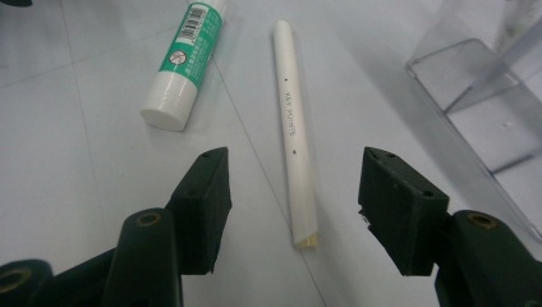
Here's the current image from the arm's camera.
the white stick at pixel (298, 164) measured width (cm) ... 1.1
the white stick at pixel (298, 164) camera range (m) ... 0.146
